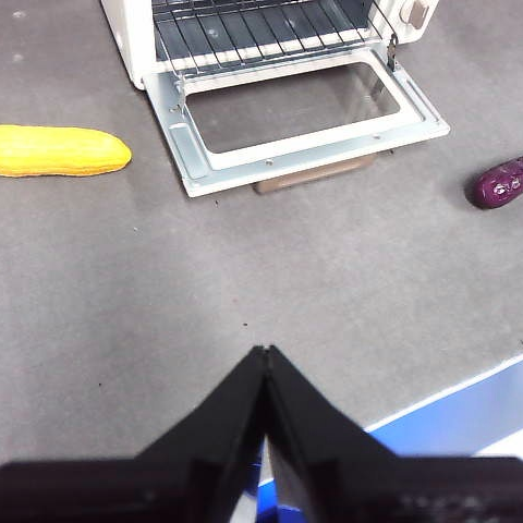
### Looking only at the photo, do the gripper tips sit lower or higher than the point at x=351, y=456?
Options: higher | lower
higher

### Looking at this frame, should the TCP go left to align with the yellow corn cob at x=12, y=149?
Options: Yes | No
Yes

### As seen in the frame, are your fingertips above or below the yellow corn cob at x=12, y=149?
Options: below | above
below

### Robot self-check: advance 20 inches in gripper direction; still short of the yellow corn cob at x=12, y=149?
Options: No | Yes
No

